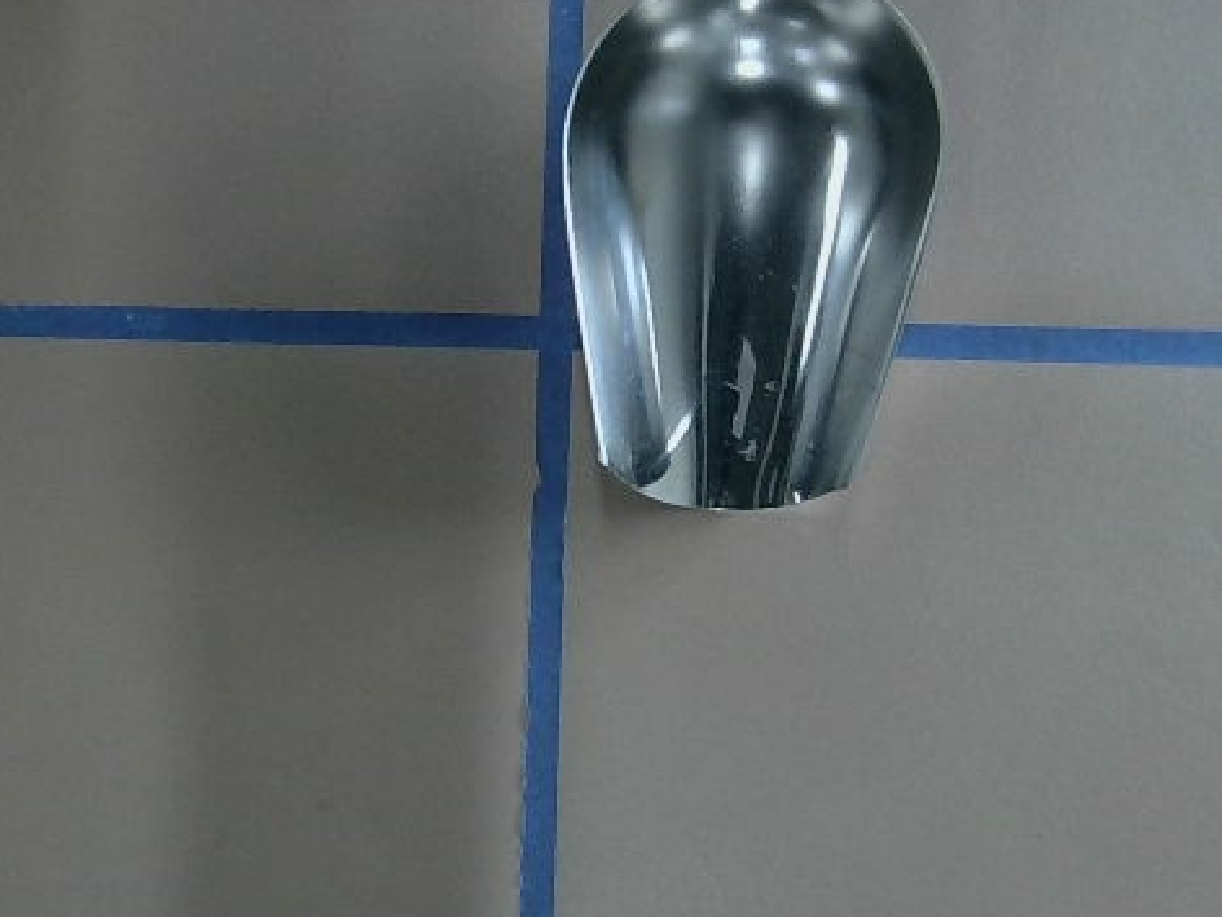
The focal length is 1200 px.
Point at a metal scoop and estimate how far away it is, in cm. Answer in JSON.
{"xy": [754, 125], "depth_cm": 31.4}
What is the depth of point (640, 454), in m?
0.331
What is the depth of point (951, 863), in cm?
33.8
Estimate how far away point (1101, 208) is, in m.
0.344
